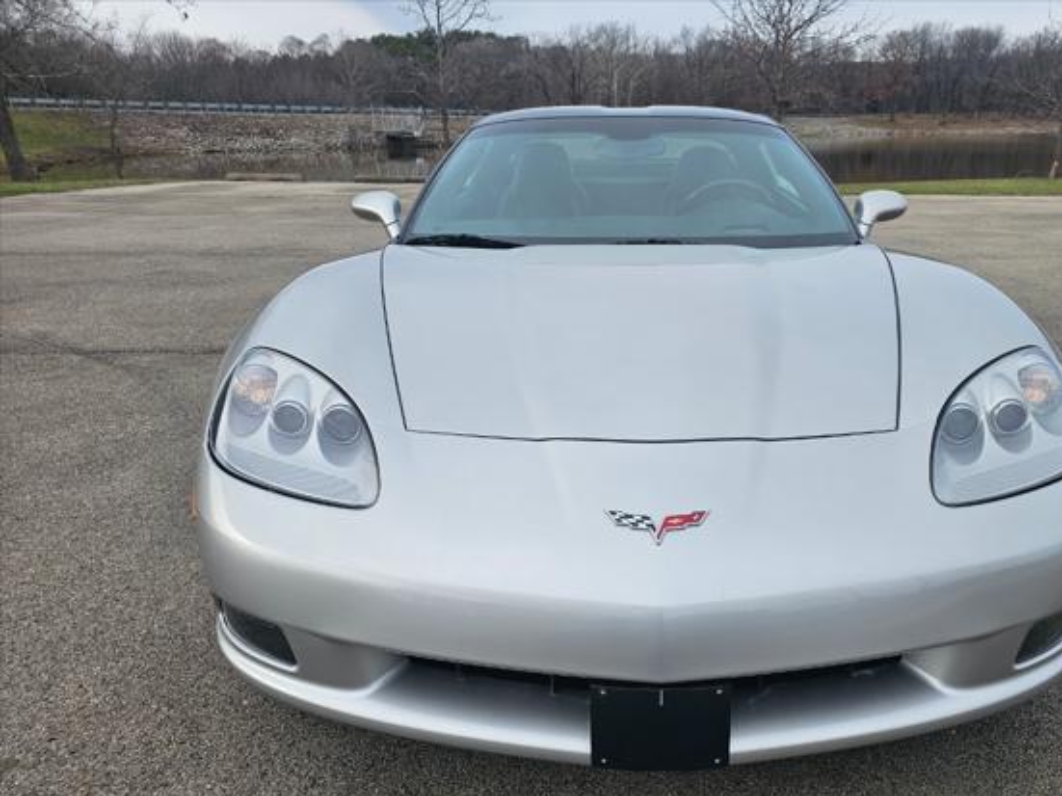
Input: Looking at this photo, is the front bumper at <652, 602> or the headlight lens at <293, 432> farther from where the picture was taken?
Output: The headlight lens
Input: How long is the front grille opening at <584, 683> in actual size?
Output: 0.91m
Input: How long does the car hood measure from end to end?
Output: 1.13m
